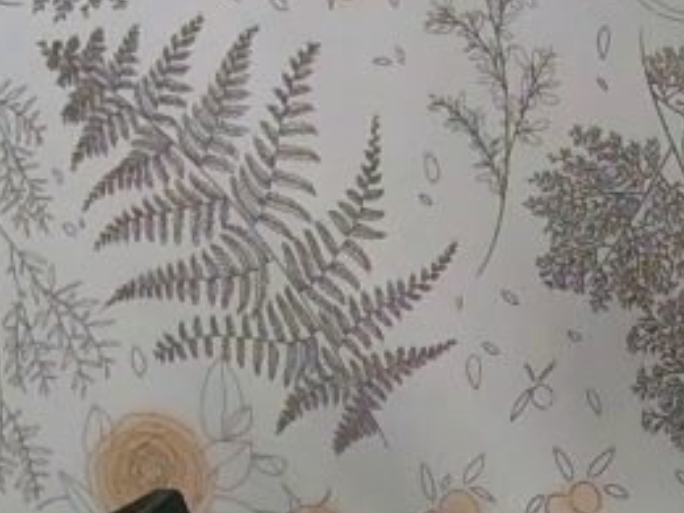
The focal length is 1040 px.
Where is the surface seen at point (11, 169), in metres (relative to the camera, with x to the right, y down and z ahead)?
(-0.102, -0.026, 0.345)

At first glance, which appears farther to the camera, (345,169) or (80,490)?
(80,490)

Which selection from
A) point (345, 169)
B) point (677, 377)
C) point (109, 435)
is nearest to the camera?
point (677, 377)

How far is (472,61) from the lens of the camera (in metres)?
0.299

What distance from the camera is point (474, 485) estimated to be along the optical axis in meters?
0.294

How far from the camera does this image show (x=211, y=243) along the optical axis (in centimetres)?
32.3

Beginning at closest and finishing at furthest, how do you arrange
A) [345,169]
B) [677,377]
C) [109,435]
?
1. [677,377]
2. [345,169]
3. [109,435]

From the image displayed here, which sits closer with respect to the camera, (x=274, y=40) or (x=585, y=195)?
(x=585, y=195)

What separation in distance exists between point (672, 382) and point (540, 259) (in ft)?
0.167

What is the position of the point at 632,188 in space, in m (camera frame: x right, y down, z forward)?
(0.081, -0.019, 0.283)

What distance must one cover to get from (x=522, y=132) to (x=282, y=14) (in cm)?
8.0

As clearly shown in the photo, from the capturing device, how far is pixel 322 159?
1.026 ft

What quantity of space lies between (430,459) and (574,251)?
7.3cm

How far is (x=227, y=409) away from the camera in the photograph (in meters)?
0.319

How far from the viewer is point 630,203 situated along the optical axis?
283mm

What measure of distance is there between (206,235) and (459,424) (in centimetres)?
9.6

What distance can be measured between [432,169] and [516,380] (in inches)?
2.56

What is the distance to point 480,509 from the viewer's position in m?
0.293

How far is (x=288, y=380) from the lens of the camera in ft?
1.028

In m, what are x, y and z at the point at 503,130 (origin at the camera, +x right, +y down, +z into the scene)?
(0.046, -0.035, 0.296)

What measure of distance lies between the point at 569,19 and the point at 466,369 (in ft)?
0.335

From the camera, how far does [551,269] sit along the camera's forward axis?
28.9 cm

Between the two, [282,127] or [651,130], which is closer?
[651,130]
